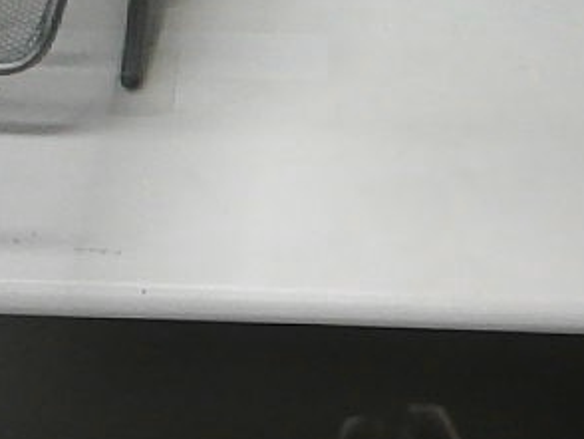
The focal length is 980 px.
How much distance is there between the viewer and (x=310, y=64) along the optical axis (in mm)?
491

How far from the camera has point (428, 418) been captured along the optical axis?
0.109m

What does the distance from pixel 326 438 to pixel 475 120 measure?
2.511 ft

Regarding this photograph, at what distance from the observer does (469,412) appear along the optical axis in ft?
3.815

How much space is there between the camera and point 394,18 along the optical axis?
0.502 meters

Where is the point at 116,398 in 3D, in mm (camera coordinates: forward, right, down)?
(1211, -211, 216)

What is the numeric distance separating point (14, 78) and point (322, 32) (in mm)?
153

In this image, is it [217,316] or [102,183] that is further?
[102,183]

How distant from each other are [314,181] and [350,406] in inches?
30.13

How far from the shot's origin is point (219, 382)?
1206mm

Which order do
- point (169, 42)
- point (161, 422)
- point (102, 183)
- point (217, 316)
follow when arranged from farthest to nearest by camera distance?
point (161, 422), point (169, 42), point (102, 183), point (217, 316)

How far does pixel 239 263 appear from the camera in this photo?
43.8cm

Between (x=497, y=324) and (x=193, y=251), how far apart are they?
13.9 centimetres

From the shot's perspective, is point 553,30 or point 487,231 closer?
point 487,231

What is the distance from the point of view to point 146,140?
474mm

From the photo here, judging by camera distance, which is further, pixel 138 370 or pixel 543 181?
pixel 138 370

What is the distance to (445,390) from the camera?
3.865ft

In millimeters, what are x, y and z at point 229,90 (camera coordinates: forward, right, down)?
(486, -30, -63)

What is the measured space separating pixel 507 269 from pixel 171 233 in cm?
15.2

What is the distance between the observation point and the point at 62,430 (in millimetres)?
1201

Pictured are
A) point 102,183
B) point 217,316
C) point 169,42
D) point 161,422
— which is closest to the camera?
point 217,316

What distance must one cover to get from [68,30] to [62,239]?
120mm

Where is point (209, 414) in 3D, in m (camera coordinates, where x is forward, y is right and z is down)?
(1.191, -0.098, 0.234)
